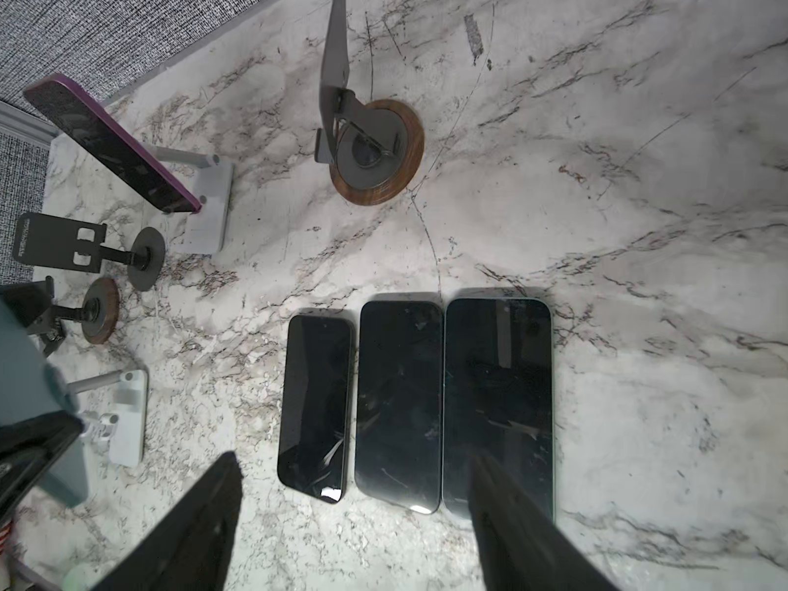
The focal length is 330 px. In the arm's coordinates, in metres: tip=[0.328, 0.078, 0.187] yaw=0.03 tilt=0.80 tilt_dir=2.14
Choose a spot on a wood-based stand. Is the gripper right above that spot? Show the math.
Wood-based stand: at (376, 153)
Where the gripper would land: (455, 399)
Gap right in the image: about -0.053 m
Gap up in the image: about 0.195 m
Image right, in the arm's axes = (cos(yaw), sin(yaw)) = (cos(0.03), sin(0.03)) = (1.000, 0.030)
Image up, in the arm's axes = (-sin(yaw), cos(yaw)) = (-0.030, 1.000)
Move = gap right * image right + gap up * image up = -0.053 * (1.000, 0.030) + 0.195 * (-0.030, 1.000) = (-0.059, 0.193) m
Goal = tip + move = (0.328, 0.078) + (-0.059, 0.193) = (0.269, 0.271) m
Distance to move = sqrt((-0.059)^2 + 0.193^2) = 0.202 m
Lined up (within 0.02 m)? 0.202 >= 0.02, so no
